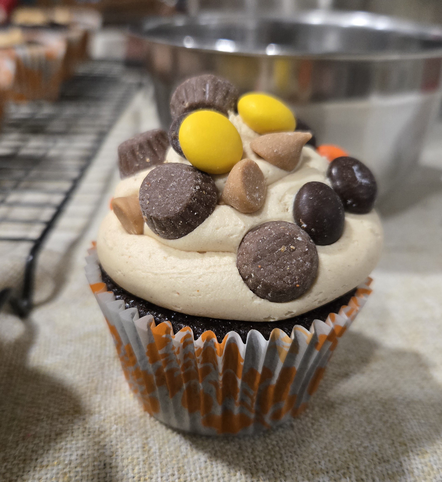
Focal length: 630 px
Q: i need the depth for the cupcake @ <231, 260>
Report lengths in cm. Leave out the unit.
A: 14.6
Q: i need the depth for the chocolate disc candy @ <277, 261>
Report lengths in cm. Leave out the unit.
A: 14.1
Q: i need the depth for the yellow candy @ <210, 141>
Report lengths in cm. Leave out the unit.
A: 14.2
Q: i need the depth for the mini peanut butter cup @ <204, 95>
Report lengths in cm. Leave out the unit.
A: 15.5
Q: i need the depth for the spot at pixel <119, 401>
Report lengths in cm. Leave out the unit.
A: 17.6
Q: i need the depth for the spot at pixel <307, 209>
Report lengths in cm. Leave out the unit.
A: 14.7
